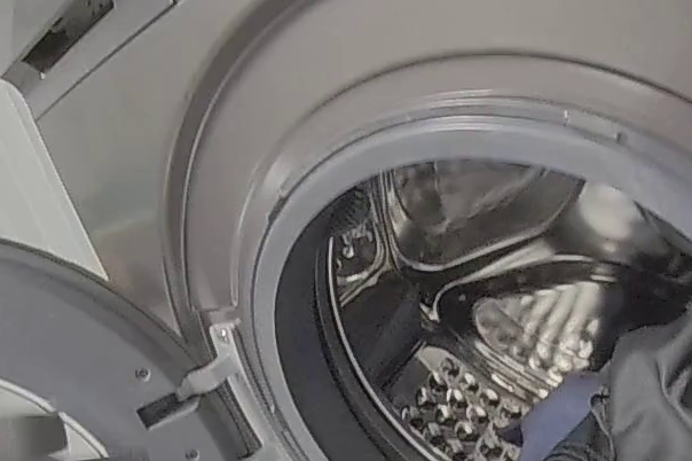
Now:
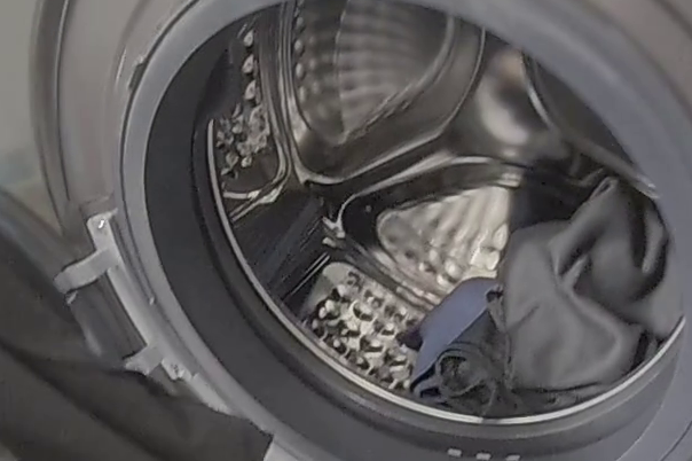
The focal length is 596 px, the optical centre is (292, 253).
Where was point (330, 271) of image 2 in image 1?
[425, 355]
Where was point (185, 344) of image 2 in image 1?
[299, 446]
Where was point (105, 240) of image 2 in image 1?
[227, 348]
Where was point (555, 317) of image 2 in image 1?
[661, 426]
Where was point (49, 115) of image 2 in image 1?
[176, 227]
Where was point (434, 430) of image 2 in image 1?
out of view
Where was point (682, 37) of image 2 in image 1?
out of view
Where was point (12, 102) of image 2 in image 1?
[137, 212]
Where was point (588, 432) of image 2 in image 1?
out of view
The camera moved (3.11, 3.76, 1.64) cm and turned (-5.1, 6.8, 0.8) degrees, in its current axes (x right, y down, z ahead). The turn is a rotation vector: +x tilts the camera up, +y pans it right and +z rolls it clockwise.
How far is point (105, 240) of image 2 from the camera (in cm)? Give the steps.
In image 1: (227, 348)
Lens distortion: small
Corrected for the turn = (227, 348) rotated by (5.1, -6.8, -0.8) degrees = (156, 297)
Disparity in y = 297 - 240 = 57 px
Pixels from centre = 297 - 253 = 44 px
Depth = (focal length × move down - pixels from centre × move ahead) / disparity = (596 × 3.76 - 44 × 1.64) / 57 = (2240.96 - 72.16) / 57 = 2168.8 / 57 = 38.0 cm
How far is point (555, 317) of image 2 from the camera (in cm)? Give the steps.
In image 1: (661, 426)
Lens distortion: too large to triangulate
Depth by eye ≈ 36.7 cm
